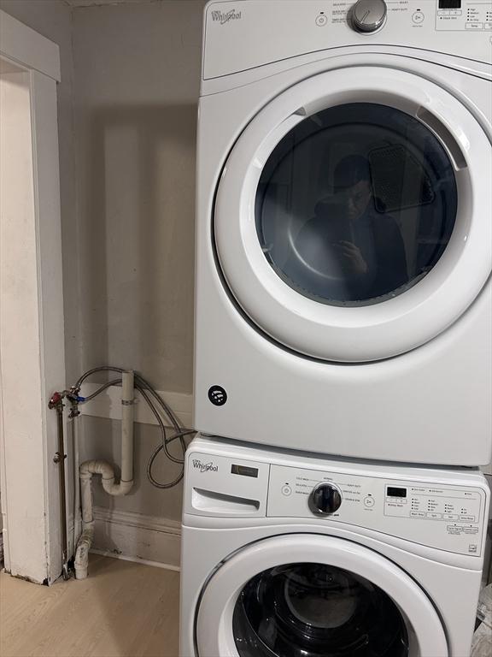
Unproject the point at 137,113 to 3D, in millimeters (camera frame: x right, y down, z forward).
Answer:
(-354, -697, 1673)

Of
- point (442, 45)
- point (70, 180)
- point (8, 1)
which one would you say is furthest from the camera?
point (70, 180)

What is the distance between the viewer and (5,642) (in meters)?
1.57

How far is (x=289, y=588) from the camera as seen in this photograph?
1.19 m

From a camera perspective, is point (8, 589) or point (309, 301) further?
point (8, 589)

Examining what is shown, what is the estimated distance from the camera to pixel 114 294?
5.94 feet

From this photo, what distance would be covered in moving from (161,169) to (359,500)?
1.19m

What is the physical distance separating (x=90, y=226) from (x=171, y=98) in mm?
503

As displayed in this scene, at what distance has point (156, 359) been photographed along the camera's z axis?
1811mm

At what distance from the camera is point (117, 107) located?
1.69 m

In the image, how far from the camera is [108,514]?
1970mm

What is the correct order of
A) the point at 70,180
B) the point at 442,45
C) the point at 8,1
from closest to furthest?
the point at 442,45, the point at 8,1, the point at 70,180

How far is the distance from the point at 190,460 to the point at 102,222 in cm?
100

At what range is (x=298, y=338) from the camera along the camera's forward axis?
1013 millimetres

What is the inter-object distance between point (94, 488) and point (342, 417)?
4.24ft

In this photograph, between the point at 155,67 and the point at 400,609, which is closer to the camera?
the point at 400,609

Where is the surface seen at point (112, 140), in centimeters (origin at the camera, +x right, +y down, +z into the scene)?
(-44, -62, 171)

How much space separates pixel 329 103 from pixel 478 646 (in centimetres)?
130

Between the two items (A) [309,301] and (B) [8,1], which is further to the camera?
(B) [8,1]

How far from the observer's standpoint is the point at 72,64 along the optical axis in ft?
5.56

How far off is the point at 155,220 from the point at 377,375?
1.01 meters

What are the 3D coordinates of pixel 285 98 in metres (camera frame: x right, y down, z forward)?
(0.08, -0.44, 0.99)

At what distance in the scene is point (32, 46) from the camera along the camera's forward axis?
4.89ft
